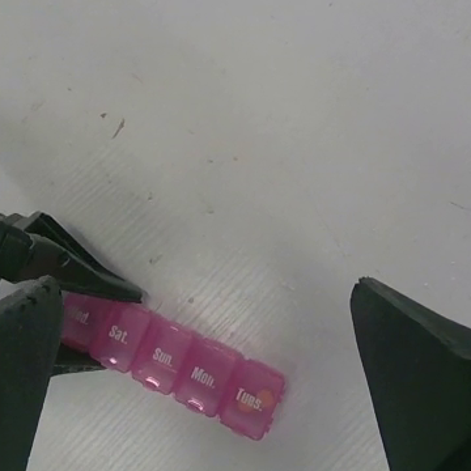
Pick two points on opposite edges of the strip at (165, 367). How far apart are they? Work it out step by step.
Physical span ≈ 4.0 cm
Edge pixels: (154, 390), (185, 328)
Span in the image = √((185 - 154)² + (390 - 328)²) = 69 px
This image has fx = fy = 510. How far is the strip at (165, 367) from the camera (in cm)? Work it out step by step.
Depth = focal length × physical span / span in the image = 510 × 4.0 / 69 = 29.6 cm
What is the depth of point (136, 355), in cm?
29.9
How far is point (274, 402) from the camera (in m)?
0.285
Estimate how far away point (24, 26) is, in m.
0.390
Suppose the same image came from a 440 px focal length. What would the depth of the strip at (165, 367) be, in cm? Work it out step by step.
Depth = focal length × physical span / span in the image = 440 × 4.0 / 69 = 25.5 cm
